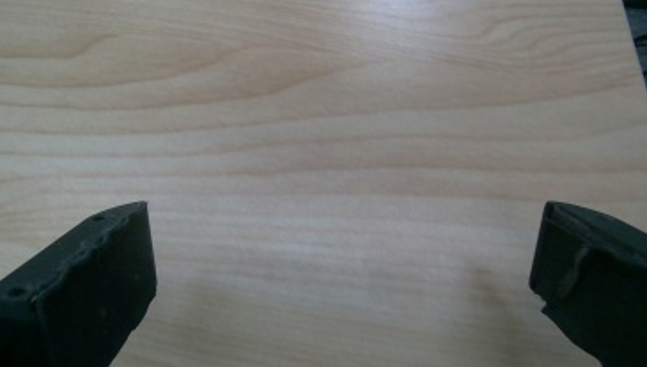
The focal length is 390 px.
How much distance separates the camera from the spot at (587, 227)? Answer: 74 mm
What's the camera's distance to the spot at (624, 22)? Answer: 151 mm
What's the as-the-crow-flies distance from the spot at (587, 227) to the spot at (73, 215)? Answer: 134 mm
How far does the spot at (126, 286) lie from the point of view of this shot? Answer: 75 mm
